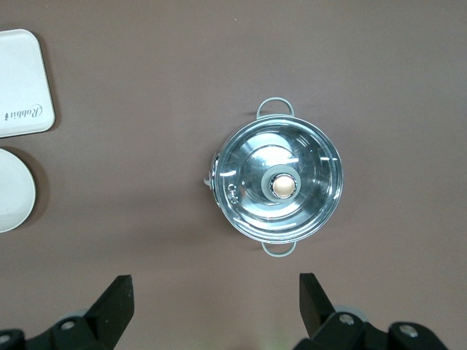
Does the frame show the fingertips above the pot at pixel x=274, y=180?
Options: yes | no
no

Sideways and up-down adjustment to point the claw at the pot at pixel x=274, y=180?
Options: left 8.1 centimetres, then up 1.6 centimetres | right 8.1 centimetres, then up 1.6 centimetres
right 8.1 centimetres, then up 1.6 centimetres

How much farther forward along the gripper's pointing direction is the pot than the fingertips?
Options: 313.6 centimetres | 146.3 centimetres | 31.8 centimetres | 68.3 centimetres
31.8 centimetres

